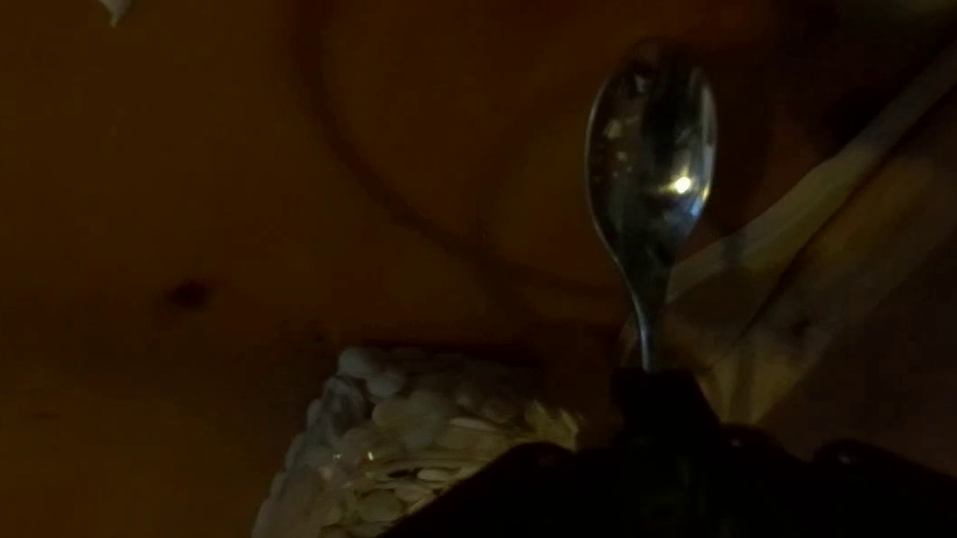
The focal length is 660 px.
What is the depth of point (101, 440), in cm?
21.3
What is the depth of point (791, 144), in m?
0.253
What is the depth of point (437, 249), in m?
0.219
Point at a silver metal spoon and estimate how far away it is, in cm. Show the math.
Position in the image: (651, 153)
Edge pixels: (589, 207), (704, 207)
Apparent size = 704 - 589 = 115 px
Physical size ≈ 2.8 cm
Depth = focal length * physical size / apparent size = 660 * 2.8 / 115 = 16.1 cm
